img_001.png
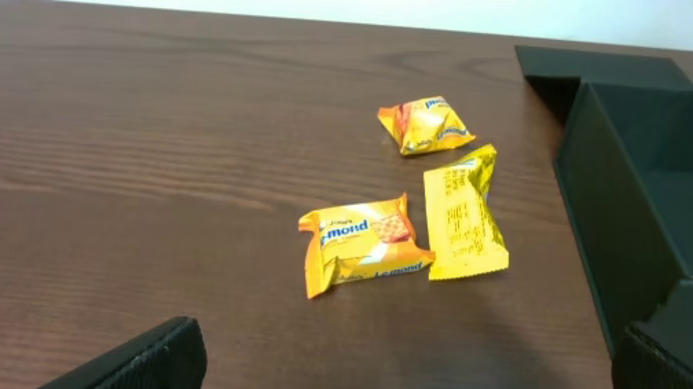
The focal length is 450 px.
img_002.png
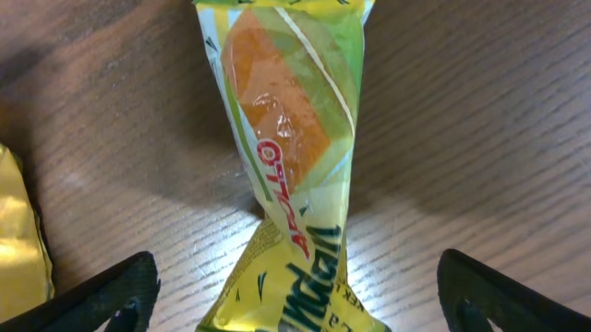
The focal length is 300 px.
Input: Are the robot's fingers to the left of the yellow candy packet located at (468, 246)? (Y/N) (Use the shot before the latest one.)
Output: Y
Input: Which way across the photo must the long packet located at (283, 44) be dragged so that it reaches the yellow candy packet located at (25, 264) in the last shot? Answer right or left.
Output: left
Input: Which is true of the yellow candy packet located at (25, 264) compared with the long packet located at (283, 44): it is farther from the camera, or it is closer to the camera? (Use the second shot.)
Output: farther
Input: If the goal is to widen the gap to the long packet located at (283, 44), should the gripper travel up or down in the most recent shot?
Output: down
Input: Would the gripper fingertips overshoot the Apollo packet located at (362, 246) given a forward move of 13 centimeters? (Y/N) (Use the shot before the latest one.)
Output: N
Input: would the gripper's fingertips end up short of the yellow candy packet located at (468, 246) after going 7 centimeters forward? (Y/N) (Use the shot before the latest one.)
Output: Y
